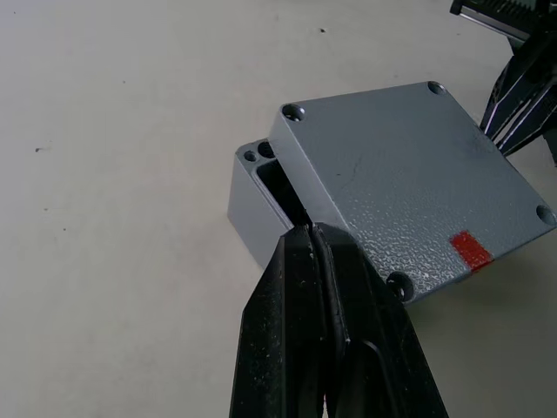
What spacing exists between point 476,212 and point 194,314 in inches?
4.01

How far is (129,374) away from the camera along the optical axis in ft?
0.368

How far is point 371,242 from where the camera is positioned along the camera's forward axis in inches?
3.66

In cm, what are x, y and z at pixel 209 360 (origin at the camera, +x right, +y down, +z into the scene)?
(-2.4, 5.3, 11.9)

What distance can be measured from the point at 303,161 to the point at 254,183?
0.064ft

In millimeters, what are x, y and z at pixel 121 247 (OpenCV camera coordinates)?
(-62, 15, 133)

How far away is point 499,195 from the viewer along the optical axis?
110 mm

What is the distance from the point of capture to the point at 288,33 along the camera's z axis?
9.20 inches

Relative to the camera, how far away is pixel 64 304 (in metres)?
0.118

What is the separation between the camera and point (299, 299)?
64 millimetres

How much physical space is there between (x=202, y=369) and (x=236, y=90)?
0.471ft

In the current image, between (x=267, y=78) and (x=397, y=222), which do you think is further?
(x=267, y=78)

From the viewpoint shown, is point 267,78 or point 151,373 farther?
point 267,78

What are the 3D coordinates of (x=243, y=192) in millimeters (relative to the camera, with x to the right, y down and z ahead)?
(-13, -6, 124)

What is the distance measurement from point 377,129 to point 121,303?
108 millimetres

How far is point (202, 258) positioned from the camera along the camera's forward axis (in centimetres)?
13.8

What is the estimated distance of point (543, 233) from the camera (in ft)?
0.353

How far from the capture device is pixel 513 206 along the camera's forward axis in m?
0.109

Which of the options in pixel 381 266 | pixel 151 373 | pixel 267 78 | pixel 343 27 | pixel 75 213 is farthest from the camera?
pixel 343 27

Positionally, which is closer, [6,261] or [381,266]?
[381,266]

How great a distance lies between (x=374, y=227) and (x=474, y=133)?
0.061 meters

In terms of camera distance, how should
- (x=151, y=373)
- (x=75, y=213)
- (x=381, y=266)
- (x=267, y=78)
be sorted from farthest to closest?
(x=267, y=78)
(x=75, y=213)
(x=151, y=373)
(x=381, y=266)

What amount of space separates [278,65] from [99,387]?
18.8 centimetres
